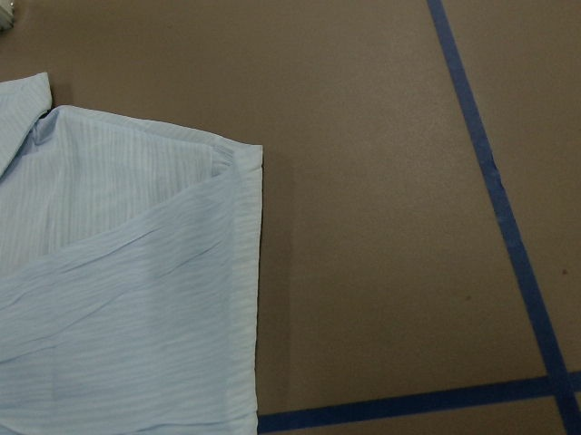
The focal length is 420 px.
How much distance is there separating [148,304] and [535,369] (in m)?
0.236

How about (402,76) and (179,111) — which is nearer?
(402,76)

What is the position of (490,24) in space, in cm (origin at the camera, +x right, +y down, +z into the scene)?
(14.3, -13.9, 30.2)

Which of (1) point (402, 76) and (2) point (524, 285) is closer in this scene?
(2) point (524, 285)

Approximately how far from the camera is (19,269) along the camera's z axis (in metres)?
0.315

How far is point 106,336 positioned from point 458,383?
0.222 m

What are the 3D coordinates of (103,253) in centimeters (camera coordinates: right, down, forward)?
(-13.7, 2.7, 30.4)

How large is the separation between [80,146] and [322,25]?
21.8 centimetres

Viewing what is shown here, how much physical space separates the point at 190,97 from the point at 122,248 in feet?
0.428

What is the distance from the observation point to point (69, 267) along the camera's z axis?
0.305 meters

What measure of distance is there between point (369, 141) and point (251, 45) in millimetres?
132

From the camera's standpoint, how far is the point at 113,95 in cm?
35.5

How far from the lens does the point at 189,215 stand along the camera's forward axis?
29.8cm

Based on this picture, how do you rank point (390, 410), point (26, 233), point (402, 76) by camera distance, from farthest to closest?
point (26, 233)
point (402, 76)
point (390, 410)

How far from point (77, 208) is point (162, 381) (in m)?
0.150

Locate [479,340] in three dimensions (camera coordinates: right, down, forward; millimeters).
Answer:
(106, 70, 236)

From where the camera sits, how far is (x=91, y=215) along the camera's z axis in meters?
0.318

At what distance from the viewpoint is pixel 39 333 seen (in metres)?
0.292

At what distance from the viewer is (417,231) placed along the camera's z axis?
0.864ft

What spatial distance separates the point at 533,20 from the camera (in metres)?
0.295

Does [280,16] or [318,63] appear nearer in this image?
[318,63]

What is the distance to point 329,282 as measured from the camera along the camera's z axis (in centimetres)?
26.4

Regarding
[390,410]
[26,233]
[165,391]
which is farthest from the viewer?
[26,233]
